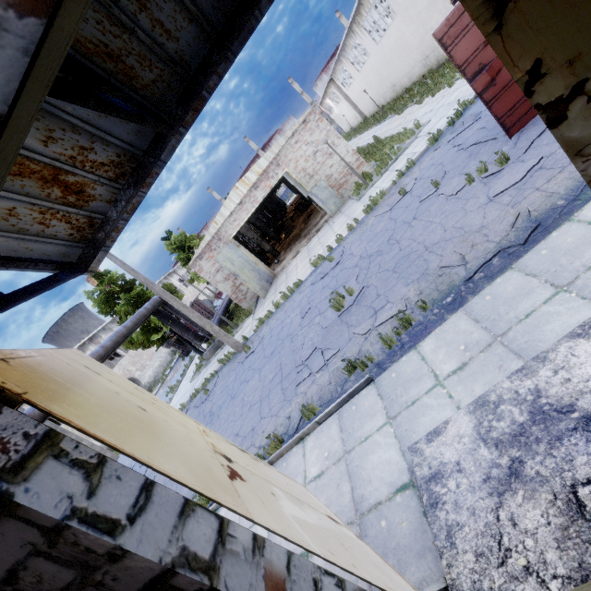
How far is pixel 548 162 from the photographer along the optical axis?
5715 millimetres

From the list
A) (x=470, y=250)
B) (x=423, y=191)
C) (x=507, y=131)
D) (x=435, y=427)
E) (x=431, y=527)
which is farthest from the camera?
(x=423, y=191)

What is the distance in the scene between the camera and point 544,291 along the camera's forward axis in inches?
159

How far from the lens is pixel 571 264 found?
3986mm

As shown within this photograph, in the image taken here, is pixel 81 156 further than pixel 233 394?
No

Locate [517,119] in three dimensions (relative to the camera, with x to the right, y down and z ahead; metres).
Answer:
(5.33, -4.22, 7.09)

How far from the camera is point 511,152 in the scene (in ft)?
22.7

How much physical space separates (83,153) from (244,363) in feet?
39.3

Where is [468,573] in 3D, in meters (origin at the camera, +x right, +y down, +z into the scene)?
(1.49, 2.39, 2.54)

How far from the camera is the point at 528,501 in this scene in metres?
2.57

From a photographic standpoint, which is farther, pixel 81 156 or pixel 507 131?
pixel 507 131

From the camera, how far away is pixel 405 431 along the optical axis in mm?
4344

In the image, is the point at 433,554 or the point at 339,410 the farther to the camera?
the point at 339,410

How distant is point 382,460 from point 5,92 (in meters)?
5.07

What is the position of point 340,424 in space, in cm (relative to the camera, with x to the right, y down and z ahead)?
(85, 243, 558)

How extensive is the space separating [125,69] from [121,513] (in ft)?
8.01

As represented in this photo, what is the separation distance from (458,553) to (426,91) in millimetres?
24094

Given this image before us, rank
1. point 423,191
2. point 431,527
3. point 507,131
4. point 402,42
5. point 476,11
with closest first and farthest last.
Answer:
1. point 476,11
2. point 431,527
3. point 507,131
4. point 423,191
5. point 402,42

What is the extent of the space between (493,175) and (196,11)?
741 centimetres

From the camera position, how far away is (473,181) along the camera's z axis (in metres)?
7.45

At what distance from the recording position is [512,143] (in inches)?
278

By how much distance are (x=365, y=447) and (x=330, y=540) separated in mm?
2524

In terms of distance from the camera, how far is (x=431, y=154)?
11383 millimetres
